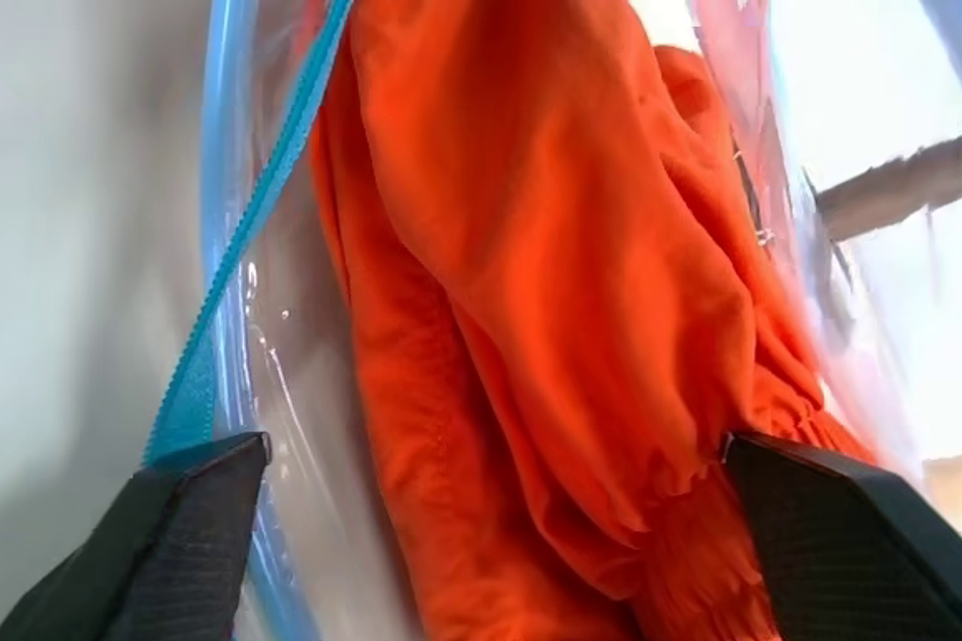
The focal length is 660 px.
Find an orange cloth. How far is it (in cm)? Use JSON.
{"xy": [572, 316], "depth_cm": 10.2}
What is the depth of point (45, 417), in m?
0.100
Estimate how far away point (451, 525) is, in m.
0.113
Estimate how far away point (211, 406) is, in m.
0.097
